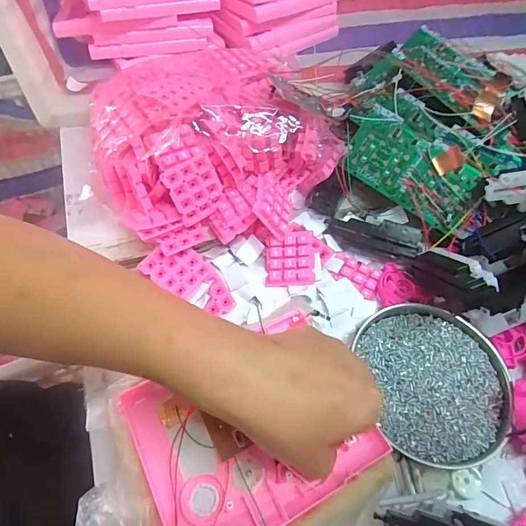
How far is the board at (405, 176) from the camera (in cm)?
42.4
